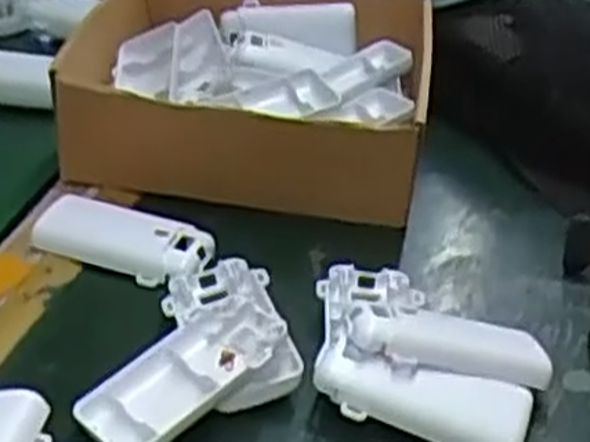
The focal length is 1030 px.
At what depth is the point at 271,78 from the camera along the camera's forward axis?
0.663m

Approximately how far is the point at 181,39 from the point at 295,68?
0.251 ft

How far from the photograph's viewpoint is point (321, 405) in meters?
0.460

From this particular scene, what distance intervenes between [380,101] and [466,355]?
0.236 metres

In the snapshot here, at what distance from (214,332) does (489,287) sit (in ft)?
0.535

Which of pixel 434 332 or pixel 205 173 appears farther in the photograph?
pixel 205 173

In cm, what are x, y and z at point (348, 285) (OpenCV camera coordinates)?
(2.8, 3.3, 52.9)

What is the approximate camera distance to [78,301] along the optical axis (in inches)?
20.86

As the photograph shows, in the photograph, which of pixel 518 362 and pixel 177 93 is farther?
pixel 177 93

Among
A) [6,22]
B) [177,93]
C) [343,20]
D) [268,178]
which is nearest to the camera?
[268,178]

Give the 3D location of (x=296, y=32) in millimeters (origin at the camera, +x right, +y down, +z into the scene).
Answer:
(1, -134, 737)

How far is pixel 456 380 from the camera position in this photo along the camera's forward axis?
1.486ft

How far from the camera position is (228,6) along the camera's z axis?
0.750 m

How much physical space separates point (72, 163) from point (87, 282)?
0.322 feet

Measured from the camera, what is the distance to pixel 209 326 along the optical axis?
475 millimetres

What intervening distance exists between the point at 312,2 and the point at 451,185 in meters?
0.198

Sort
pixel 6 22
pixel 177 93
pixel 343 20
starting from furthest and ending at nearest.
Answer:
pixel 6 22, pixel 343 20, pixel 177 93

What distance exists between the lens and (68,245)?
554 mm

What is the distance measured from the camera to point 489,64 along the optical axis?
2.215 feet

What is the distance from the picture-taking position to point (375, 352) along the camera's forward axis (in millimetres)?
450

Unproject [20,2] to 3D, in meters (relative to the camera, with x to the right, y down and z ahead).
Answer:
(-0.223, -0.178, 0.837)

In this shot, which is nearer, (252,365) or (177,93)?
(252,365)

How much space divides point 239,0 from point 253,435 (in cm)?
39.3
